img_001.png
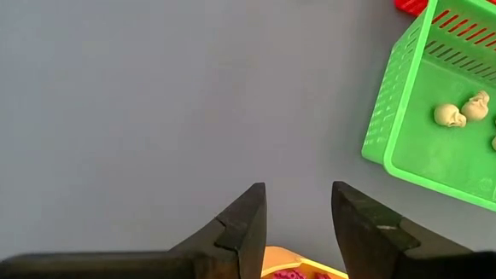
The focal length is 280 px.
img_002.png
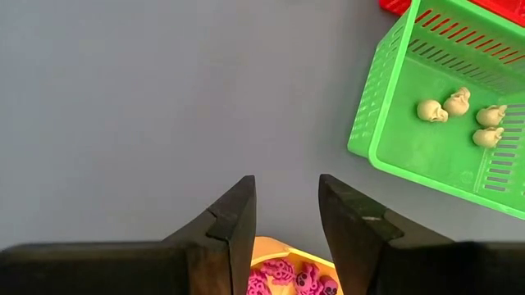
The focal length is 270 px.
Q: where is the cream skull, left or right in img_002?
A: Right.
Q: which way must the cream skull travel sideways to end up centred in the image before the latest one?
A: Left.
